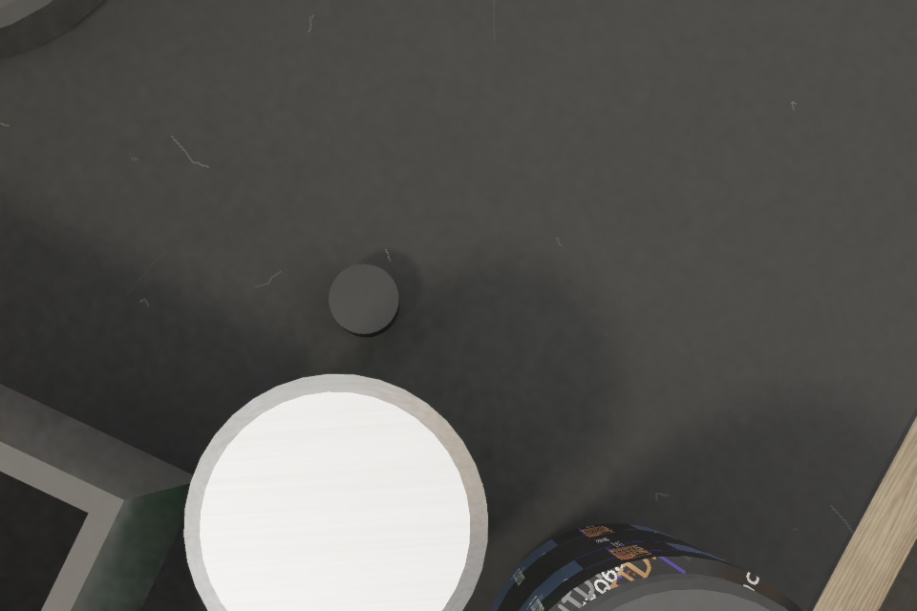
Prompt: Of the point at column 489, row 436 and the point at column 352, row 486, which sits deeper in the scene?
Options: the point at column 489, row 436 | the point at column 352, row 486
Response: the point at column 489, row 436

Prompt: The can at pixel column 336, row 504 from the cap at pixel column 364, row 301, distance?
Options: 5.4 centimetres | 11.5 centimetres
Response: 11.5 centimetres

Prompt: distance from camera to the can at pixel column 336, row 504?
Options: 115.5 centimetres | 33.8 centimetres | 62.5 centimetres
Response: 33.8 centimetres

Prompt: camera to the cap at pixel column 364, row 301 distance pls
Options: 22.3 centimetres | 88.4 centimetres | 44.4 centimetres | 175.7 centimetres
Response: 44.4 centimetres

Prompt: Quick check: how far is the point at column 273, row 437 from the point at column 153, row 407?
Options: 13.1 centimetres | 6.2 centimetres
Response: 13.1 centimetres

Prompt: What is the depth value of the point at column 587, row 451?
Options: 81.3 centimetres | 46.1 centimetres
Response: 46.1 centimetres

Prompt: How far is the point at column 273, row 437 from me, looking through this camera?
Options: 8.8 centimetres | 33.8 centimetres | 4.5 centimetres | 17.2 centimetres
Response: 33.8 centimetres

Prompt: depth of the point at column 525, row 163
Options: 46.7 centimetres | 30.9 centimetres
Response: 46.7 centimetres

